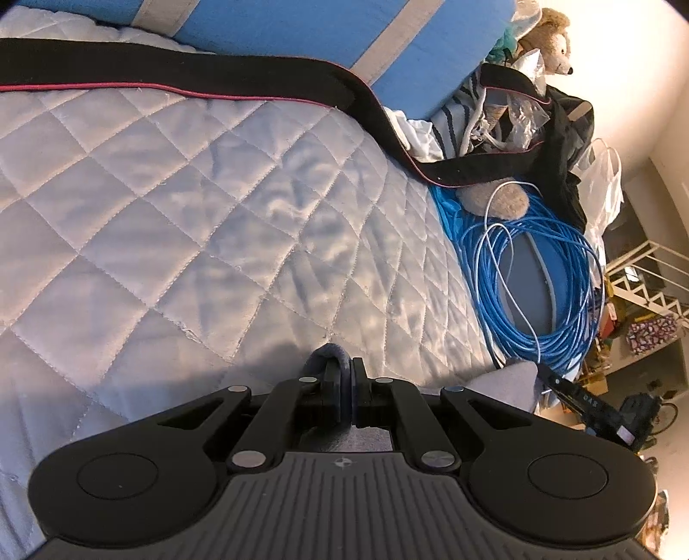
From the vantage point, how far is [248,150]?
0.663 feet

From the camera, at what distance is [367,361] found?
0.196 meters

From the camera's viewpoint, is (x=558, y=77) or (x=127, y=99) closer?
(x=127, y=99)

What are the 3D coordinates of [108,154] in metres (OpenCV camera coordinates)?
(-0.125, -0.072, 0.126)

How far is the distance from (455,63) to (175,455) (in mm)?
494

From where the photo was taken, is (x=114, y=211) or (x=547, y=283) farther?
(x=547, y=283)

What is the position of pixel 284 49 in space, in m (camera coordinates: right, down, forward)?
(-0.053, -0.223, 0.234)

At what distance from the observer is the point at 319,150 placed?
245 millimetres

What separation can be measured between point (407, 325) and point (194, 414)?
195 mm

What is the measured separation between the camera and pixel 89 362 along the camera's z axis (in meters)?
0.091

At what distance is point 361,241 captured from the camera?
0.248m

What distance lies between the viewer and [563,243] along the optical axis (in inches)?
18.87

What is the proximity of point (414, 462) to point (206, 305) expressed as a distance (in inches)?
4.61

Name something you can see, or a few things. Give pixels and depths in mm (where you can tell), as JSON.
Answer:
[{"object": "blue cable coil", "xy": [556, 276]}, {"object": "quilted bed", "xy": [194, 216], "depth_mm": 157}, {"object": "black strap", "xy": [241, 82], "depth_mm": 204}]

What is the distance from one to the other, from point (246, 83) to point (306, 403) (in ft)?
0.775

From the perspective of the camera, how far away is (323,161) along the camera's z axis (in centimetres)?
24.5

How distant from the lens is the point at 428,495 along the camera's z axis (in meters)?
0.050

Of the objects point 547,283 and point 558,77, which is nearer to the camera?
point 547,283
